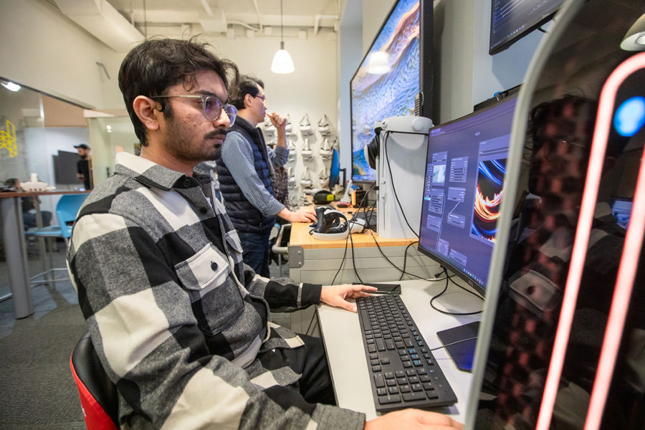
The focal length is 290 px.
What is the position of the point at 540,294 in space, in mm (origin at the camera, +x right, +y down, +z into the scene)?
(216, 78, 283)

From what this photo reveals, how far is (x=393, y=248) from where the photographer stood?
3.63 ft

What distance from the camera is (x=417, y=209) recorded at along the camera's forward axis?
46.2 inches

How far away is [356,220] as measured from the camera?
1.35m

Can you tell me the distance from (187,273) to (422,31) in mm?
1232

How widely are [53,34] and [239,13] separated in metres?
2.62

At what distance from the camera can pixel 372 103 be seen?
213cm

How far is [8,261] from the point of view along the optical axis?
87.4 inches

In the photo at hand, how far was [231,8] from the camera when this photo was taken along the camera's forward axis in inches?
176

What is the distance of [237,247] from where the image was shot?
2.99 feet

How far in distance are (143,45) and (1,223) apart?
2.50 metres

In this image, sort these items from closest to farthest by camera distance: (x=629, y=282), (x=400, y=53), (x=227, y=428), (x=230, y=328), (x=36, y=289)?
1. (x=629, y=282)
2. (x=227, y=428)
3. (x=230, y=328)
4. (x=400, y=53)
5. (x=36, y=289)

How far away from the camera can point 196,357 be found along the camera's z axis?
51 centimetres

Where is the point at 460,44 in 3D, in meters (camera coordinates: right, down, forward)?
(0.55, -0.68, 1.15)

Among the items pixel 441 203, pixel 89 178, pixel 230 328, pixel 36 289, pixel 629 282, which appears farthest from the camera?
pixel 89 178

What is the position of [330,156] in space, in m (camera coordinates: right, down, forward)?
(0.13, -1.01, 4.94)

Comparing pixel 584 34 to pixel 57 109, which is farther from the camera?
pixel 57 109

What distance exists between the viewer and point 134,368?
45 cm

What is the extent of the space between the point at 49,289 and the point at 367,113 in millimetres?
3555

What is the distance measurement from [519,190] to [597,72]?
0.12m

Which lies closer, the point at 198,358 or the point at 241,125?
the point at 198,358

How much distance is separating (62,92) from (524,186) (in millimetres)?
6033

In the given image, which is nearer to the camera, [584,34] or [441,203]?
[584,34]
